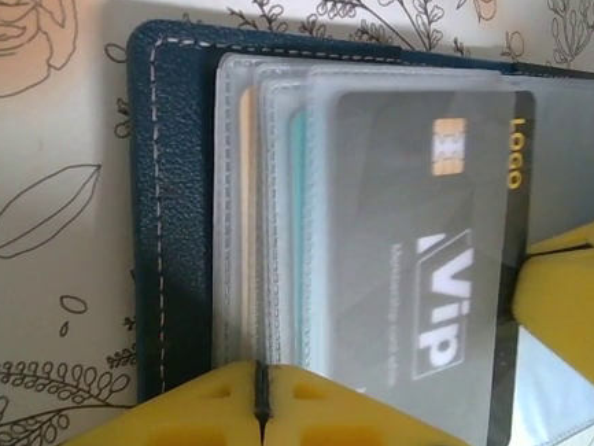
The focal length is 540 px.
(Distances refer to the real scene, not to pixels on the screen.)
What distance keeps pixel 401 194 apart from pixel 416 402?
44 mm

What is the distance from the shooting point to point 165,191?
0.275 feet

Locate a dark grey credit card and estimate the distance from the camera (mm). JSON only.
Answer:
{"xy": [424, 250], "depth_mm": 109}

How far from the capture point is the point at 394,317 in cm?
10.7

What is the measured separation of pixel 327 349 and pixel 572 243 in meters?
0.07

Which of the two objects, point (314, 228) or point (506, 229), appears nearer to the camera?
point (314, 228)

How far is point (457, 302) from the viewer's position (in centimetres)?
11.7

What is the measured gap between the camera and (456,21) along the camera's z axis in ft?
0.44

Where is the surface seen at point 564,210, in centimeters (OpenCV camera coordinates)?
(6.7, -0.3, 14.0)

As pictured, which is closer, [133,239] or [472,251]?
[133,239]

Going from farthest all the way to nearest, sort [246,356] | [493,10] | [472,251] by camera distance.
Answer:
1. [493,10]
2. [472,251]
3. [246,356]

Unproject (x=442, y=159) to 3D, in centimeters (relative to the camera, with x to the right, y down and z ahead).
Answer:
(2.9, -1.3, 10.9)

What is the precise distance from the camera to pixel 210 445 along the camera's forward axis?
0.232 ft

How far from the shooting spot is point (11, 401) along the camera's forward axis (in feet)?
0.25

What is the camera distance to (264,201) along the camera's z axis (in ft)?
0.29

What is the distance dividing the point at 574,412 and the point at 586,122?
8.0 cm

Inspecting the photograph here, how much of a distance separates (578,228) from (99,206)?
0.374ft

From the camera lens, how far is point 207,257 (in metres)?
0.09
